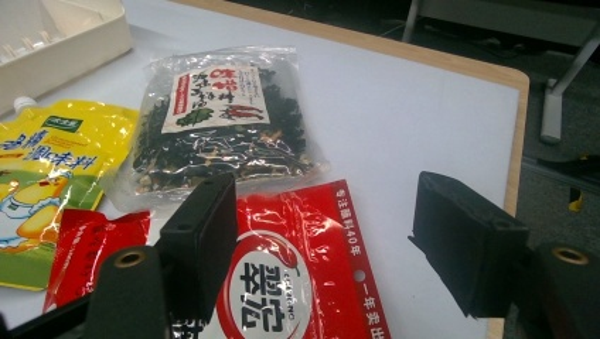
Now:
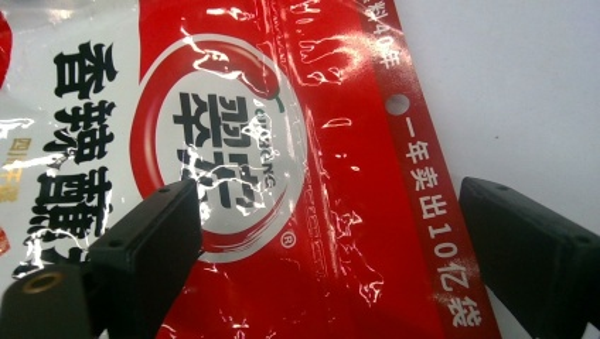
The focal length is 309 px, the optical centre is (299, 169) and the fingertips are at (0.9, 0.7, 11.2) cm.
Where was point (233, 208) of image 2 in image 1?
[270, 332]
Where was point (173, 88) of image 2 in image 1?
[241, 259]
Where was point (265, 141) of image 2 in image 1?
[289, 293]
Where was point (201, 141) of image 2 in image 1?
[254, 291]
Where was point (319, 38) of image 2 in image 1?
[316, 238]
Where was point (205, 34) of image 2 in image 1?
[261, 230]
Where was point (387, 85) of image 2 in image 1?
[353, 264]
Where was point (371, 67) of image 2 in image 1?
[345, 253]
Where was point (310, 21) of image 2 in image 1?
[314, 227]
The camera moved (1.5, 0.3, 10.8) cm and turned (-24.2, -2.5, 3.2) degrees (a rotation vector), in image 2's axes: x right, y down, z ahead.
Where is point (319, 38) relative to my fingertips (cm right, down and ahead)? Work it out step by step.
Same point in image 1: (316, 238)
Lens distortion: small
Without the rotation = (316, 238) rotated by (24.2, 2.5, -3.2) degrees = (330, 104)
Disparity in y = 104 - 38 = 66 px
Pixels from centre = 104 - 169 = -65 px
Depth = (focal length · move down - pixels from centre · move ahead) / disparity = (309 · 0.3 - (-65) · 10.8) / 66 = (92.7 - (-702)) / 66 = 794.7 / 66 = 12.0 cm
Right of the camera = (x - centre x) · depth / focal length = (319 - 299) · 12.0 / 309 = 0.8 cm
Down from the camera = (y - centre y) · depth / focal length = (38 - 169) · 12.0 / 309 = -5.1 cm
From the fingertips = (right, down, depth) - fingertips = (0.8, -5.1, 12.0) - (0.9, 0.7, 11.2) = (-0.1, -5.8, 0.8) cm
Between the fingers? no
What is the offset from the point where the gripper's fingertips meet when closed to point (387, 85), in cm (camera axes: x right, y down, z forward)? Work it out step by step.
Same point in image 1: (353, 264)
Lens distortion: too large to triangulate
Depth by eye ≈ 11.8 cm
Right of the camera = (x - centre x) · depth / focal length = (387 - 299) · 11.8 / 309 = 3.4 cm
Down from the camera = (y - centre y) · depth / focal length = (85 - 169) · 11.8 / 309 = -3.2 cm
From the fingertips = (right, down, depth) - fingertips = (3.4, -3.2, 11.8) - (0.9, 0.7, 11.2) = (2.5, -3.9, 0.6) cm
Between the fingers? no
